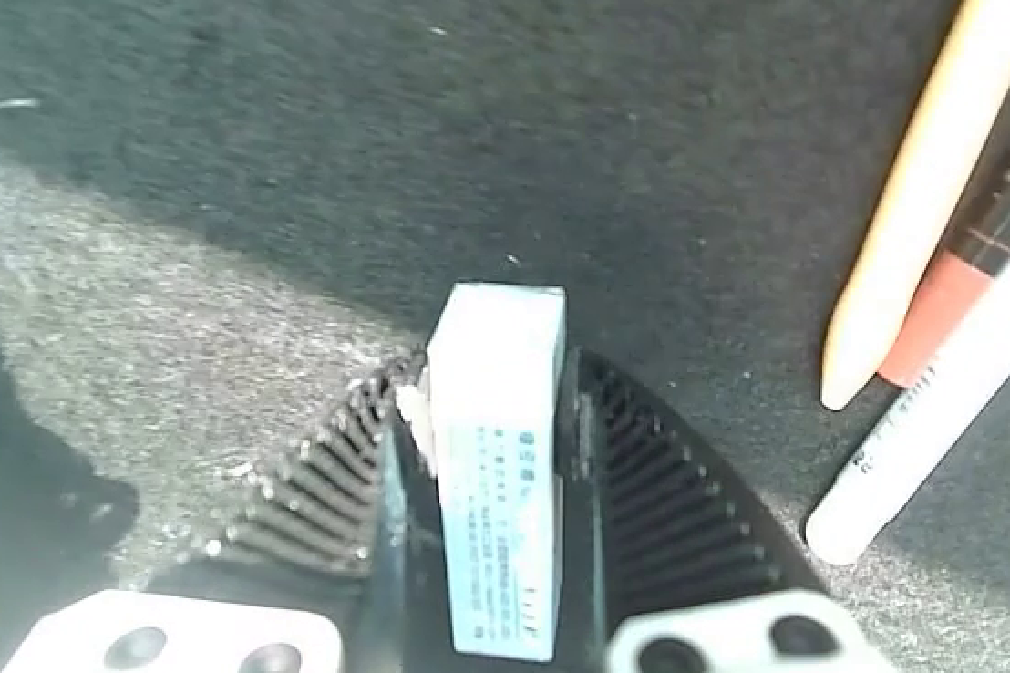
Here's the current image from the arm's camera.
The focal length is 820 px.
Operator: narrower than 0.008 m, the small white eraser? Yes or no?
Robot: No
